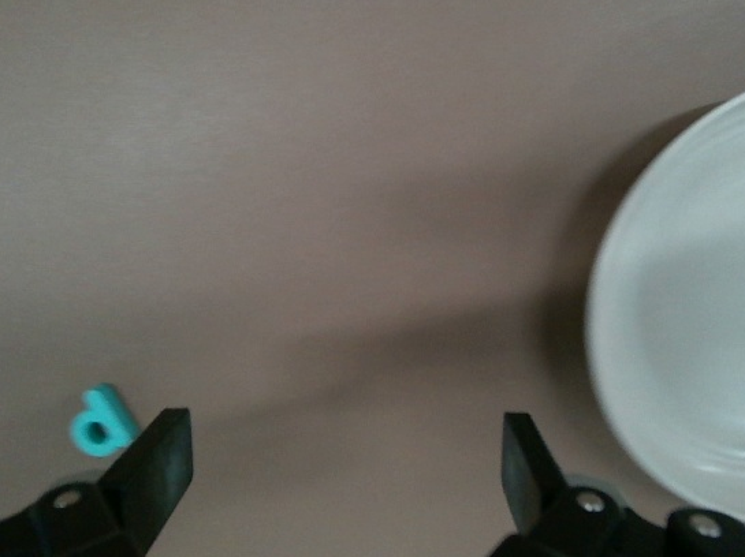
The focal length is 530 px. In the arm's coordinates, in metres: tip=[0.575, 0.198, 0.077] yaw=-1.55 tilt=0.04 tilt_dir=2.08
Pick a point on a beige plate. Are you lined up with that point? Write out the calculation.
Beige plate: at (711, 325)
Spot straight below the gripper: (366, 336)
Offset right in the image ≈ 0.155 m
Offset up in the image ≈ 0.006 m
Image right, in the arm's axes = (cos(yaw), sin(yaw)) = (cos(-1.55), sin(-1.55)) = (0.021, -1.000)
Image up, in the arm's axes = (-sin(yaw), cos(yaw)) = (1.000, 0.021)
Move = offset right × image right + offset up × image up = 0.155 × (0.021, -1.000) + 0.006 × (1.000, 0.021) = (0.009, -0.155) m
Goal = tip + move = (0.575, 0.198) + (0.009, -0.155) = (0.584, 0.043) m
Length of the move = √(0.009² + (-0.155)²) = 0.155 m
Lined up (within 0.02 m)? 0.155 ≥ 0.02, so no
